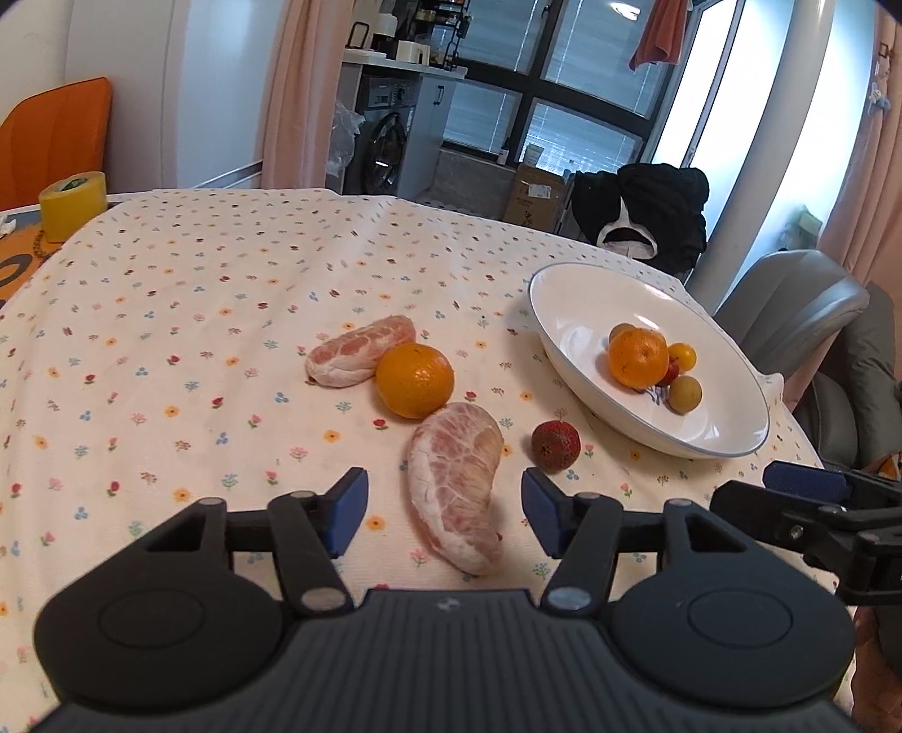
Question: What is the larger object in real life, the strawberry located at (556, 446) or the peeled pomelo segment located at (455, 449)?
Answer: peeled pomelo segment

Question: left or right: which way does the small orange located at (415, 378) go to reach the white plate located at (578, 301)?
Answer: right

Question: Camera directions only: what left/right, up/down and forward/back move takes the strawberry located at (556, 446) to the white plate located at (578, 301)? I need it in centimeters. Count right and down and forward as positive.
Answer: 5.0, -9.4, 11.8

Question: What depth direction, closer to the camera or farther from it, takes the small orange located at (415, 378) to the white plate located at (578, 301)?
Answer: farther

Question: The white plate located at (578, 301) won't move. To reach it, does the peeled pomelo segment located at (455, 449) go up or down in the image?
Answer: up

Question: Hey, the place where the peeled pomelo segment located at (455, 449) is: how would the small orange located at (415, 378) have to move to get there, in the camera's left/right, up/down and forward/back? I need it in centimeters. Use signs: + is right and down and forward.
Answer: 1.9, 3.1, -1.4

